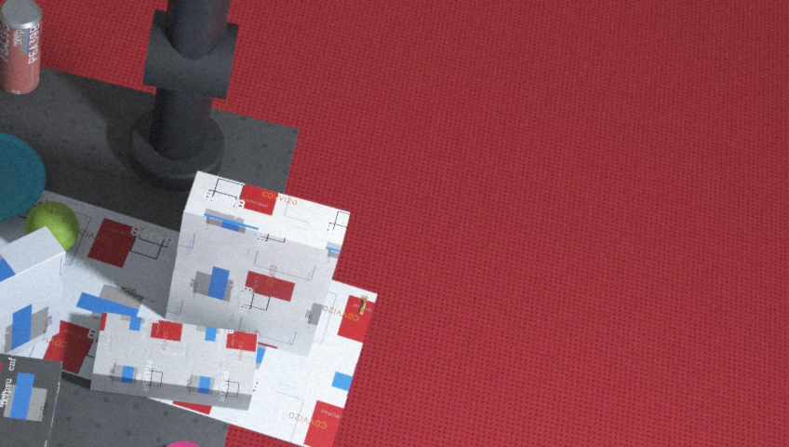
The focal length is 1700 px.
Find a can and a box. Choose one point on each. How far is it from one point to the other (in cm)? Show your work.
Can: pixel (20, 46), depth ≈ 212.0 cm
Box: pixel (175, 361), depth ≈ 196.8 cm
Gap across the image ≈ 43.6 cm
Depth gap = 212.0 - 196.8 = 15.2 cm
Straight-line distance = √(gap across the image² + depth gap²) = √(43.6² + 15.2²) = 46.2 cm
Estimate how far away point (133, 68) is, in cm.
306.0
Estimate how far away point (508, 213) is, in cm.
303.7
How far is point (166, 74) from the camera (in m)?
1.999
